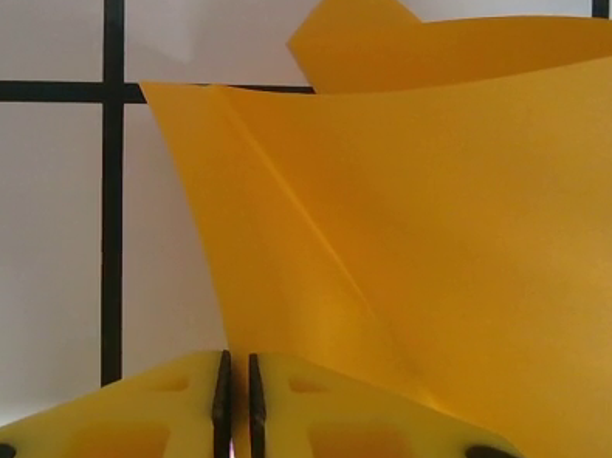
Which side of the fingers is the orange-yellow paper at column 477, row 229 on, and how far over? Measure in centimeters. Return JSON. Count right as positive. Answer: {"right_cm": 4.6}
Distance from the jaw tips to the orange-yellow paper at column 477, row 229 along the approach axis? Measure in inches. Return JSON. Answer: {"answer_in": 1.2}
